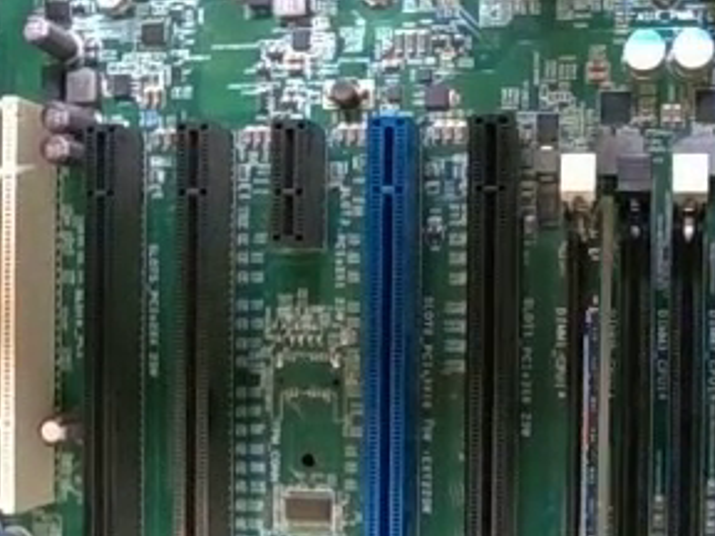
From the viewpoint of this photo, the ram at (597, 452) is 185 millimeters away.
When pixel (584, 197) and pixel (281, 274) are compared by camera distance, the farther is pixel (281, 274).
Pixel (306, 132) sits 206 millimeters from the camera.
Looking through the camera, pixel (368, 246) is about 199 millimeters away.
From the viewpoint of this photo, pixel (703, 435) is 182 millimeters away.
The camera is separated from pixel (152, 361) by 219 millimeters.
